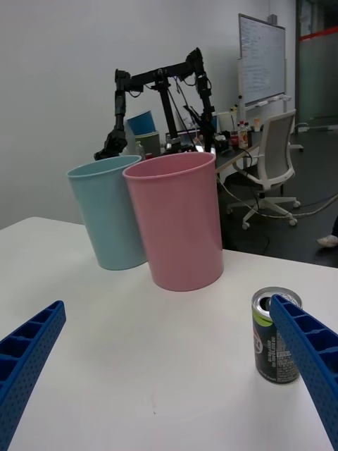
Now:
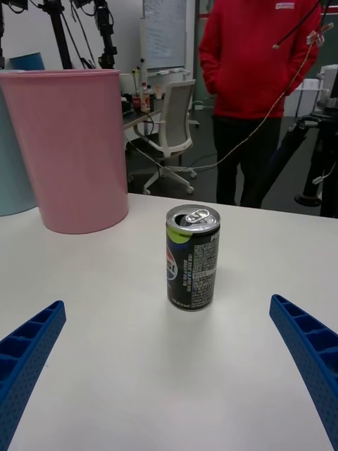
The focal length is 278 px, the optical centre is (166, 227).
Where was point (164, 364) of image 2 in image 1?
[249, 434]
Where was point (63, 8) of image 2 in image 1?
[170, 85]
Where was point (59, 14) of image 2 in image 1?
[166, 90]
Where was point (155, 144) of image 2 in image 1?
[255, 178]
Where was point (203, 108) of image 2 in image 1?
[307, 130]
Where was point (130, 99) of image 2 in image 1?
[228, 137]
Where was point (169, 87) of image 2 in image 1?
[267, 122]
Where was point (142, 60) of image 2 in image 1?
[240, 96]
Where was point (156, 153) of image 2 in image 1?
[255, 186]
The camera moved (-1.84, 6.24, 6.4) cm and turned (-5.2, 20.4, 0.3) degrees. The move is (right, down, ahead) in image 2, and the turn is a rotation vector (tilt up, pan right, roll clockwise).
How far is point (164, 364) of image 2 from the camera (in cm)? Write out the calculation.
Same point in image 1: (249, 434)
Lens distortion: too large to triangulate
Depth by eye ≈ 24.6 cm
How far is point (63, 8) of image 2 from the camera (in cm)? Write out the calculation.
Same point in image 1: (170, 85)
Lens distortion: too large to triangulate
Depth by eye ≈ 84.8 cm
